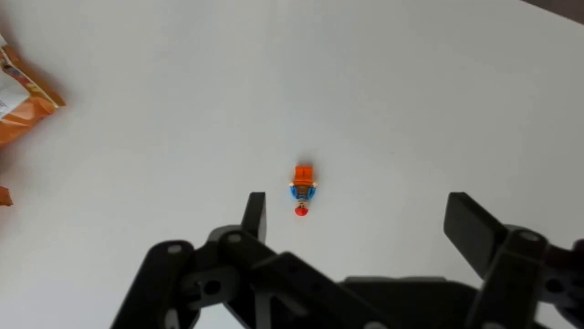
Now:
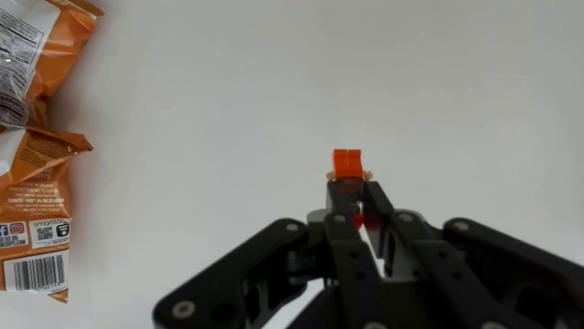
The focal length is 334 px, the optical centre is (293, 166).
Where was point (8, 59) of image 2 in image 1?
out of view
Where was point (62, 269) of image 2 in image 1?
out of view
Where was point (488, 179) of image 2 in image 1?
hidden
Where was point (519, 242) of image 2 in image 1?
on the gripper
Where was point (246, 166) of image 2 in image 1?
[143, 248]
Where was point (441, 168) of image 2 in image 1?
hidden
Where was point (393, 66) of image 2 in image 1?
[274, 201]
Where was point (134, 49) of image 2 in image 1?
[81, 134]
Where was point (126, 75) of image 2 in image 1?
[66, 151]
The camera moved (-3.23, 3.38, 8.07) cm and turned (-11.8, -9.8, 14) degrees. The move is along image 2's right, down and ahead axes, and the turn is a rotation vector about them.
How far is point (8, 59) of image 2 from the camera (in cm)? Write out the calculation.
Match in image 1: out of view, so can't triangulate
Depth ≈ 23.2 cm
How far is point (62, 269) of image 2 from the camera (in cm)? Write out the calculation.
Match in image 1: out of view, so can't triangulate
Depth ≈ 26.2 cm
